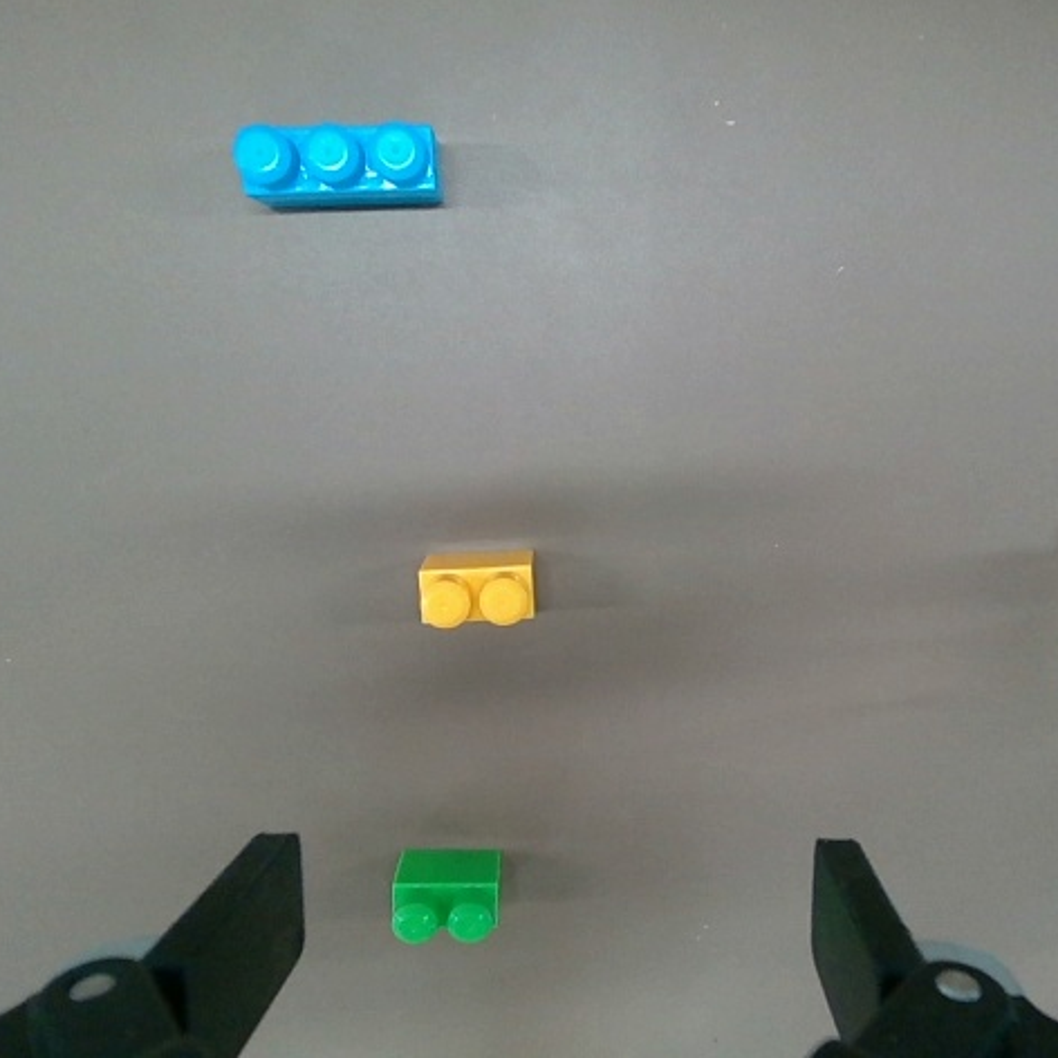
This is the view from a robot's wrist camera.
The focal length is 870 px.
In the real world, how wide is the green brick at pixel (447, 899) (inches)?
About 2.5 inches across.
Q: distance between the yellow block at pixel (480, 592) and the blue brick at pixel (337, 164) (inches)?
I'd say 9.0 inches.
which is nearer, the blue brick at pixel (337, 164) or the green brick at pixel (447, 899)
Pretty sure it's the blue brick.
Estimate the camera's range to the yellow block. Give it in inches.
That's 18.9 inches.
